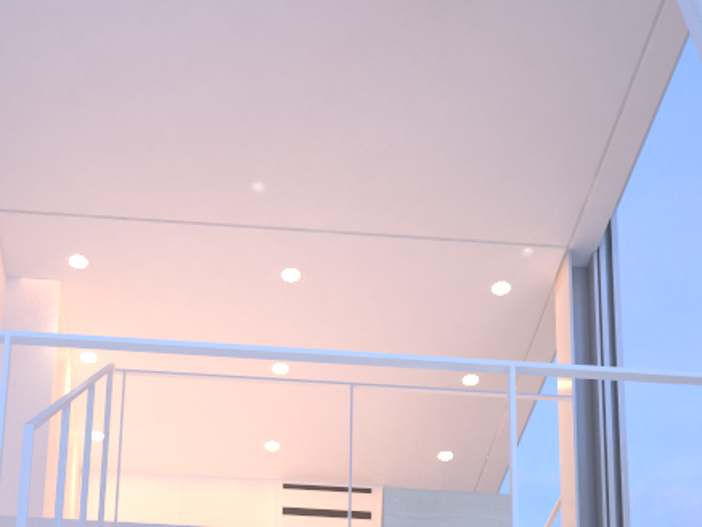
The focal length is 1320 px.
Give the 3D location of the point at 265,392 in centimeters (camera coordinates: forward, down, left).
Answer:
(511, 41, 30)

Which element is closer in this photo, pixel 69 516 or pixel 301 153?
pixel 301 153

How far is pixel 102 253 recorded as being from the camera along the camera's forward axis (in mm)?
4572

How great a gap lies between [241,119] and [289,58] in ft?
0.76

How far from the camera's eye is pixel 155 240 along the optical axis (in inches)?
178

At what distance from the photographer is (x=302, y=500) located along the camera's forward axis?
5476mm

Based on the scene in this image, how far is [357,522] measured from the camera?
544cm

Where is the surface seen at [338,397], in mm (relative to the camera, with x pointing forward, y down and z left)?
(5130, 433, 38)

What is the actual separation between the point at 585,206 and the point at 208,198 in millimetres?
1109

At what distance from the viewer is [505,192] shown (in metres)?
4.41

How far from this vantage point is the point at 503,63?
4.09 metres

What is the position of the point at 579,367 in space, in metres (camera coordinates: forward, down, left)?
(1.91, 0.13, -0.30)

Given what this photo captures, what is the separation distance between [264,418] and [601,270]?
1356mm

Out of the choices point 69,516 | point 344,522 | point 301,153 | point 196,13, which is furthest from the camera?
point 344,522

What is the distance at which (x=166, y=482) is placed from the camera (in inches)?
216

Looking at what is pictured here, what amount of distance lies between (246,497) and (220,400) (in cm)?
51

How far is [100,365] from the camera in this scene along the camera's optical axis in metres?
4.98

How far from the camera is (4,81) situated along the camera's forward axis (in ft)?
13.4

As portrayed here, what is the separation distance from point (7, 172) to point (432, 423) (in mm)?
1783

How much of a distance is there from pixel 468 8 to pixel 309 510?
83.1 inches

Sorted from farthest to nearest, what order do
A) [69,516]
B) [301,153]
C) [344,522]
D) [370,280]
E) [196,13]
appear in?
[344,522] > [69,516] > [370,280] > [301,153] > [196,13]

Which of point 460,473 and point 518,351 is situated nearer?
point 518,351

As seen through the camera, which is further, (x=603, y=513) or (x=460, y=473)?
(x=460, y=473)
